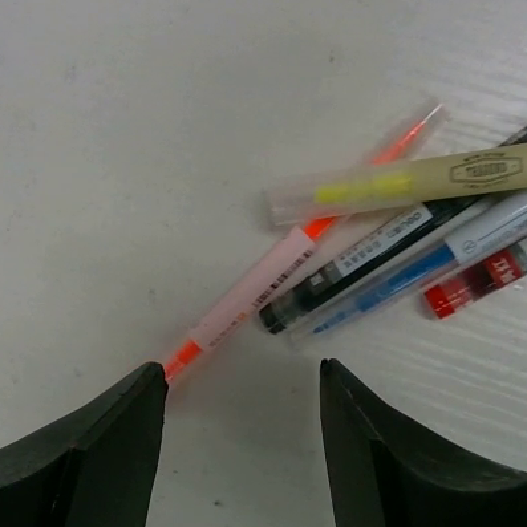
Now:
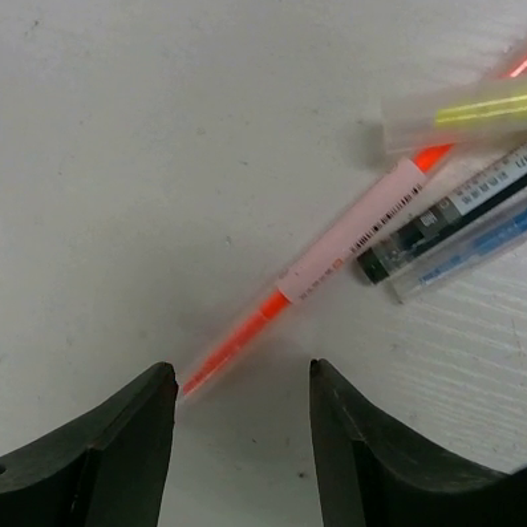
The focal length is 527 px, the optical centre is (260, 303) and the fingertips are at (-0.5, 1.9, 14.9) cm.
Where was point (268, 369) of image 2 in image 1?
[184, 408]
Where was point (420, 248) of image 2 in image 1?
[311, 304]
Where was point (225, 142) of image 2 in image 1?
[149, 207]
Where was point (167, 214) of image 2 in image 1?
[100, 268]
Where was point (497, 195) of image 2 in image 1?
[372, 261]
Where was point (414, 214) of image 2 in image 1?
[307, 274]
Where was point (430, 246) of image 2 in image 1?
[321, 302]
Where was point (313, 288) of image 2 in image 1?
[221, 337]
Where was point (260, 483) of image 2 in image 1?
[182, 510]
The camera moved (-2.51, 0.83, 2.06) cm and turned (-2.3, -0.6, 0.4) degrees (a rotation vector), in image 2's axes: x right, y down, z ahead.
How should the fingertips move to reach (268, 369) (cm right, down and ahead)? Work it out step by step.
Match in image 1: (184, 408)
Lens distortion: small
Corrected for the turn = (184, 408) rotated by (2.3, 0.6, -0.4) degrees = (191, 387)
Shift in x = 191 - 268 = -77 px
Pixels from centre = 191 - 260 = -69 px
Depth = (focal length * move right - pixels from centre * move ahead) / shift = (527 * (-2.51) - (-69) * 2.06) / (-77) = (-1322.77 - (-142.14)) / (-77) = -1180.63 / (-77) = 15.3 cm
Right of the camera = (x - centre x) * depth / focal length = (268 - 260) * 15.3 / 527 = 0.2 cm
Down from the camera = (y - centre y) * depth / focal length = (369 - 303) * 15.3 / 527 = 1.9 cm
From the fingertips = (right, down, depth) - fingertips = (0.2, 1.9, 15.3) - (-0.5, 1.9, 14.9) = (0.7, 0.0, 0.4) cm
Between the fingers? yes
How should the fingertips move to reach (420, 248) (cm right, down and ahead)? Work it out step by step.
Match in image 1: (311, 304)
Lens distortion: small
Corrected for the turn = (311, 304) rotated by (2.3, 0.6, -0.4) degrees = (317, 282)
Shift in x = 317 - 420 = -103 px
Pixels from centre = 317 - 260 = 57 px
Depth = (focal length * move right - pixels from centre * move ahead) / shift = (527 * (-2.51) - 57 * 2.06) / (-103) = (-1322.77 - 117.42) / (-103) = -1440.19 / (-103) = 14.0 cm
Right of the camera = (x - centre x) * depth / focal length = (420 - 260) * 14.0 / 527 = 4.3 cm
Down from the camera = (y - centre y) * depth / focal length = (248 - 303) * 14.0 / 527 = -1.5 cm
From the fingertips = (right, down, depth) - fingertips = (4.3, -1.5, 14.0) - (-0.5, 1.9, 14.9) = (4.8, -3.4, -0.9) cm
Between the fingers? no
